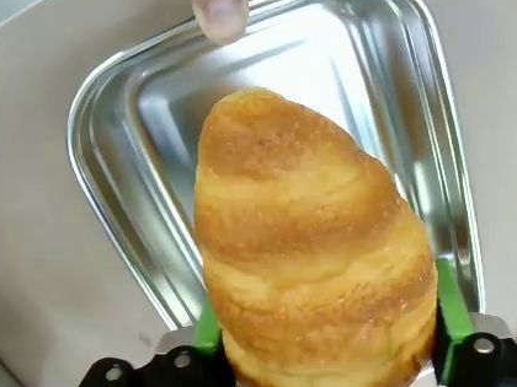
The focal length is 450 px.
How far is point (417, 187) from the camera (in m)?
0.20
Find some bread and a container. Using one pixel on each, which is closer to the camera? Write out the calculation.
Bread: at (313, 262), depth ≈ 9.1 cm
Container: at (424, 102), depth ≈ 15.7 cm
Compare the depths: 9.1 < 15.7
Answer: bread
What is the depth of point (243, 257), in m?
0.09
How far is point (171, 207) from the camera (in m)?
0.19
